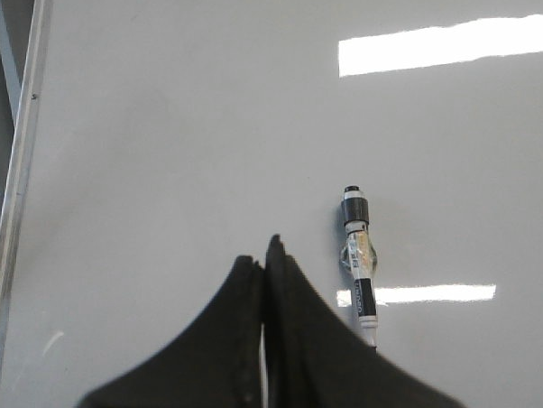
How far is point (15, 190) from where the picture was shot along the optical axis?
0.423 meters

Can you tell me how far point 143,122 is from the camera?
0.439 m

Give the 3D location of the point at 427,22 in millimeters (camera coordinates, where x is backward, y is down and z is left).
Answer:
(-447, -185, -158)

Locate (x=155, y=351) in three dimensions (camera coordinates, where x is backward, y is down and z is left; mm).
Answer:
(-379, 124, 98)

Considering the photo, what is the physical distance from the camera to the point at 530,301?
368 millimetres

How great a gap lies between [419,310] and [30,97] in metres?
0.425

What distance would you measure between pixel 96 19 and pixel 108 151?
15.7cm

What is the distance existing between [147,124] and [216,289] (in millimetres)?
178

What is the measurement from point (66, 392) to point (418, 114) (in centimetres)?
39.6

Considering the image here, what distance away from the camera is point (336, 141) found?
0.420 metres

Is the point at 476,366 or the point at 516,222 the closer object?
the point at 476,366

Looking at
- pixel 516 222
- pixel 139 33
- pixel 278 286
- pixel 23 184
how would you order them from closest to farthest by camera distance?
pixel 278 286
pixel 516 222
pixel 23 184
pixel 139 33

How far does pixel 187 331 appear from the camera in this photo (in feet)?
0.269

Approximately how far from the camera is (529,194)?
0.392 m

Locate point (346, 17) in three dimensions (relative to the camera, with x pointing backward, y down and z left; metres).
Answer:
(-0.456, -0.194, -0.078)

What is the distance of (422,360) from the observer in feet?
1.190

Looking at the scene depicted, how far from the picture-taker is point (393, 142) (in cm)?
41.6

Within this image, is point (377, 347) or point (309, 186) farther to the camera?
point (309, 186)

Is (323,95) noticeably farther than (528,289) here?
Yes

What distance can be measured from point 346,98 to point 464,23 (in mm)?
145

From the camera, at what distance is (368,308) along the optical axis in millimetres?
350

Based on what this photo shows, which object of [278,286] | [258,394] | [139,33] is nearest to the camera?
[258,394]

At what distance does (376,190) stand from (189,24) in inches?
10.36
